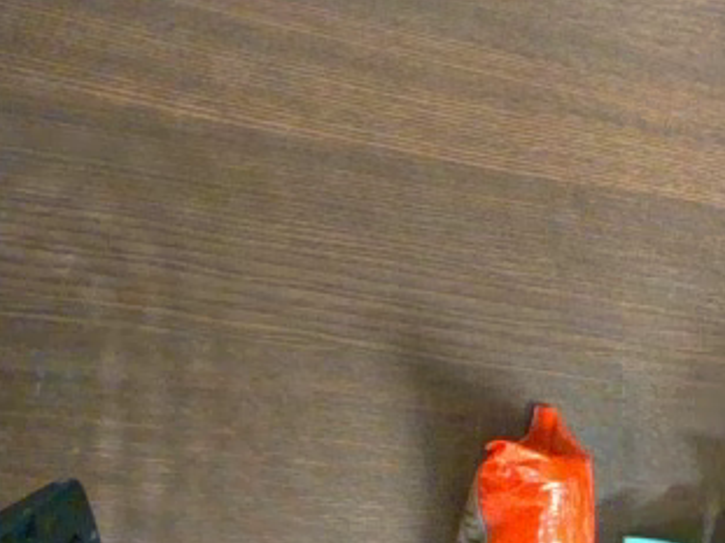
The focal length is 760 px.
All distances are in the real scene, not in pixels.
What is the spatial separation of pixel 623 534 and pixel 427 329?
152 millimetres

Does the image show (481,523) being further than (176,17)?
No

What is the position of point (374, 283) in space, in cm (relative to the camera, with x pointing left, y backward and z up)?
(-0.7, -39.3, -0.6)

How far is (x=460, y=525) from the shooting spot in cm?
38.5

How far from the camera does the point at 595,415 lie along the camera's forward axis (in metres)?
0.39

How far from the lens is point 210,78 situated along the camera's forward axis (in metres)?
0.40

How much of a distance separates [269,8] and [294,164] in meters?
0.08

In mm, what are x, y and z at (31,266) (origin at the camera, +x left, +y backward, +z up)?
(153, -382, 3)

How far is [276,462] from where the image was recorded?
0.38 metres

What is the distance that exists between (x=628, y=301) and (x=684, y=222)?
0.06 metres

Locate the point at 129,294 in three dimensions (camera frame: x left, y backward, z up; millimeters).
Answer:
(110, -384, -11)

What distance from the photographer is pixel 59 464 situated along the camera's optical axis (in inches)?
14.78

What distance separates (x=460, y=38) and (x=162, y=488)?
274 millimetres

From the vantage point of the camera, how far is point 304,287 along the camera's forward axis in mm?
390

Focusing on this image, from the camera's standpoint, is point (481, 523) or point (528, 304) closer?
point (481, 523)

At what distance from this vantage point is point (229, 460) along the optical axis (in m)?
0.38

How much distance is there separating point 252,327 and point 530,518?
161mm

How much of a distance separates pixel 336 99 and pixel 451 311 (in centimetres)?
12.6

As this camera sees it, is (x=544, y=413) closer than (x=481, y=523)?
No

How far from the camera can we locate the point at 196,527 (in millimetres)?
377

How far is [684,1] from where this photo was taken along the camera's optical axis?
419 millimetres
